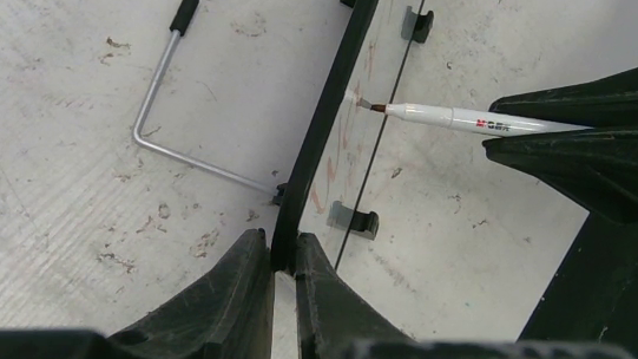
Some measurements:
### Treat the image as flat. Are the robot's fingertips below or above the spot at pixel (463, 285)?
above

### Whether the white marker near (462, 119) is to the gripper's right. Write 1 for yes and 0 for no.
1

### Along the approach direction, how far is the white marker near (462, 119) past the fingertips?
3.3 in

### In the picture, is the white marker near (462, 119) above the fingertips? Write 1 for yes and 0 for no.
1

